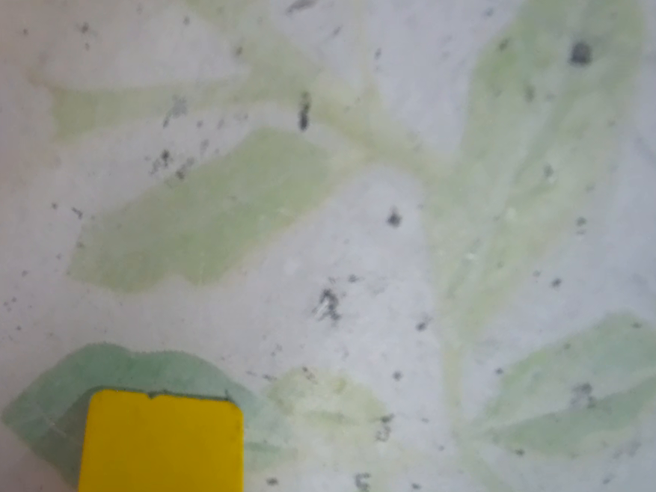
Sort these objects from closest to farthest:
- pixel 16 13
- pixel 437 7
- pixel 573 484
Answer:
1. pixel 16 13
2. pixel 437 7
3. pixel 573 484

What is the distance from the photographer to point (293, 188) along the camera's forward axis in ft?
0.291

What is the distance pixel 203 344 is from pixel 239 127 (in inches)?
1.39

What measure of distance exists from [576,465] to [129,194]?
3.87 inches

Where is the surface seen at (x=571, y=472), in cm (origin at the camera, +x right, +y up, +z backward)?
(4.4, -4.2, -11.5)

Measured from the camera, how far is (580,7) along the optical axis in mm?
98

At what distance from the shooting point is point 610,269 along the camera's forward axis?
10.8 centimetres

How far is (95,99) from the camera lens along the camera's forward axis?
76 millimetres

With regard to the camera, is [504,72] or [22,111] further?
[504,72]

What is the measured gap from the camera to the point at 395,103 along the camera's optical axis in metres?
0.091

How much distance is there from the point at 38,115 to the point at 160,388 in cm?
4.9

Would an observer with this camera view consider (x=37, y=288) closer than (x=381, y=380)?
Yes

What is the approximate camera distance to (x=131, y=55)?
0.253 ft

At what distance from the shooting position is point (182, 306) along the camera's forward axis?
0.281 feet

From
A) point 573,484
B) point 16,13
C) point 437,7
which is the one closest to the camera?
point 16,13

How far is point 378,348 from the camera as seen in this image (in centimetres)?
9.8

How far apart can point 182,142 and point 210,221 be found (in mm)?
13

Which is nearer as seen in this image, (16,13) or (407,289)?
(16,13)

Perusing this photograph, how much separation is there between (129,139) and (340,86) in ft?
0.113

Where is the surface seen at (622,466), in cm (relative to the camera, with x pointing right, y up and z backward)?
(5.4, -4.1, -11.8)

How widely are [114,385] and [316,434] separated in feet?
0.129

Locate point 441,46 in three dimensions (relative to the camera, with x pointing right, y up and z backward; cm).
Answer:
(1.5, 2.8, -9.2)

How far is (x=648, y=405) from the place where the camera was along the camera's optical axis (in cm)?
11.6
